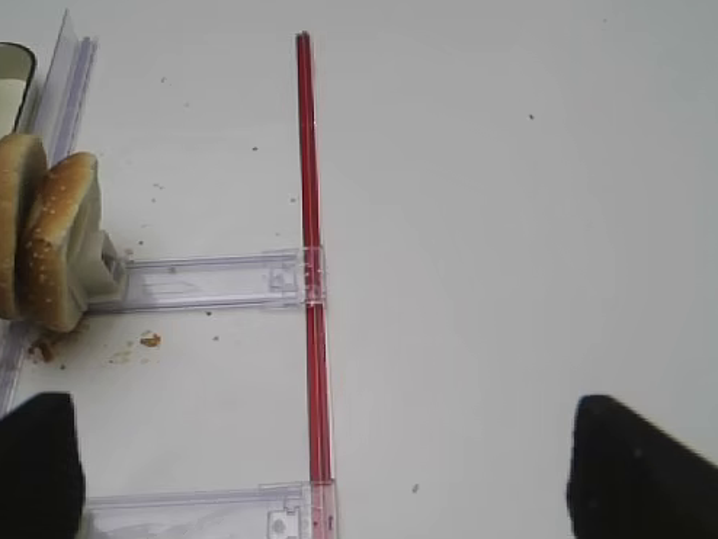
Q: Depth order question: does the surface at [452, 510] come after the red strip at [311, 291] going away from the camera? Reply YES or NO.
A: NO
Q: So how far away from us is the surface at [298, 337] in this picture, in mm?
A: 385 millimeters
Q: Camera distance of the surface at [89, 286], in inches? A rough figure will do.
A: 15 inches
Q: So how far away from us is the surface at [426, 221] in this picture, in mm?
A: 434 millimeters
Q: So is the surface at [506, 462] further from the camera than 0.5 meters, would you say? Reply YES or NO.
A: NO
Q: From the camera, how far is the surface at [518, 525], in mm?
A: 331 millimeters
